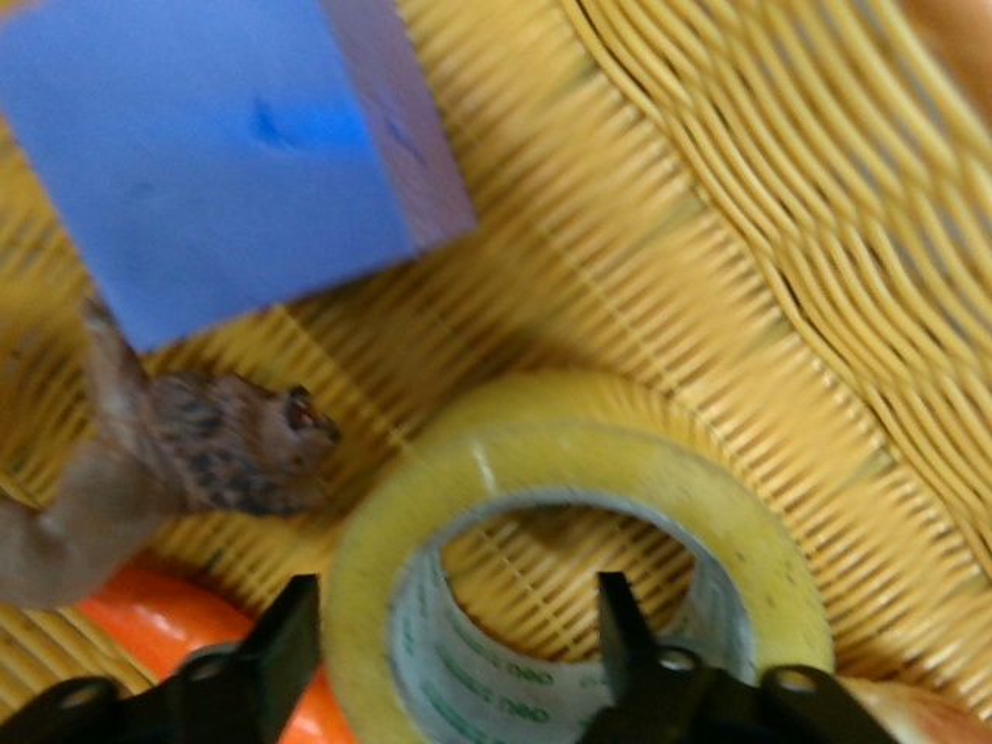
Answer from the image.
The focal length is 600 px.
vertical offset of the basket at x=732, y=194 from the tool axis in the gripper frame? No need to be exact.
A correction of 4 inches up.
Hey, is the tape within 5 inches of your fingertips right now? True or false?
true
Should you shift left or right to be lined up with the basket?
For the basket, it's right.
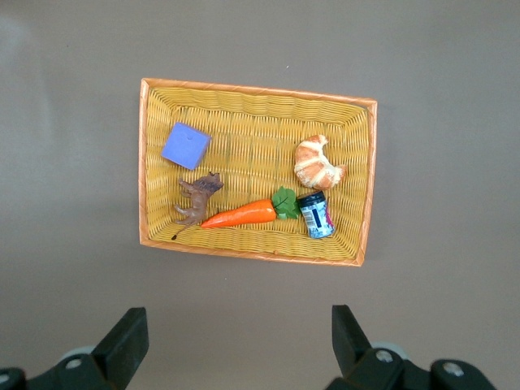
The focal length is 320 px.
Hey, is the orange carrot at x=258, y=211 within 6.4 inches of your fingertips right now? True or false?
false
